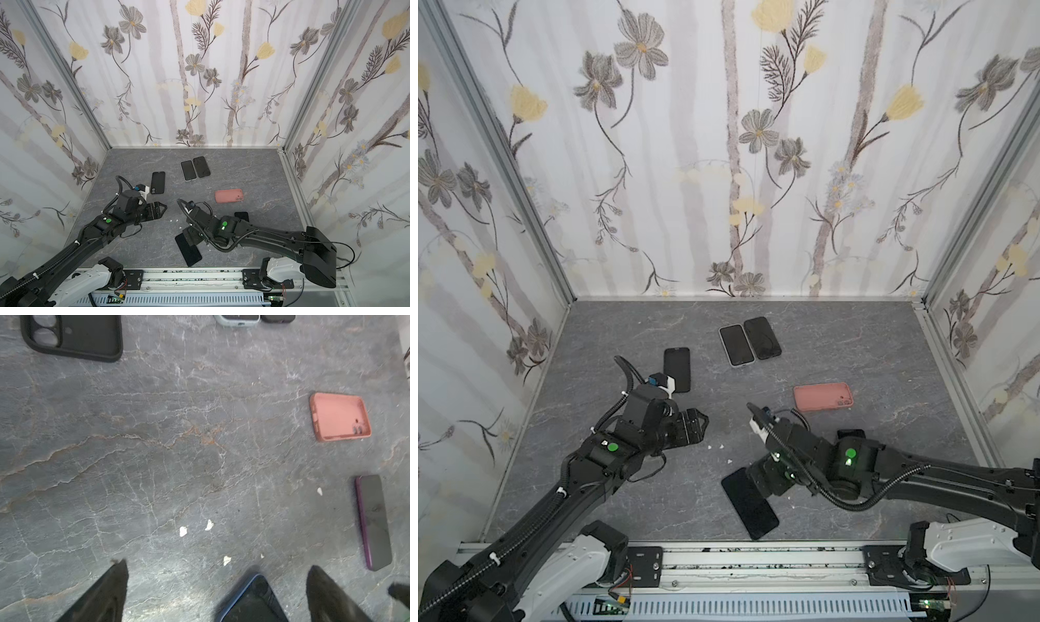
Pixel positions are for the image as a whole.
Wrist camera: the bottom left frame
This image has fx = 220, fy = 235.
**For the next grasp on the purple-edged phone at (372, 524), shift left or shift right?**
Right.

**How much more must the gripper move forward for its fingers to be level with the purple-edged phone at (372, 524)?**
21.6 centimeters.

